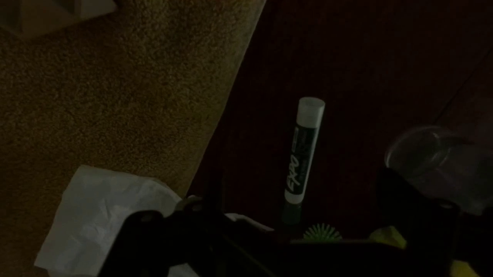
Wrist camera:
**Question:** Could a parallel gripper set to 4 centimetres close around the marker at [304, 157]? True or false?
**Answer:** True.

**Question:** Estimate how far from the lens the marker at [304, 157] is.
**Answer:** Around 21.5 centimetres.

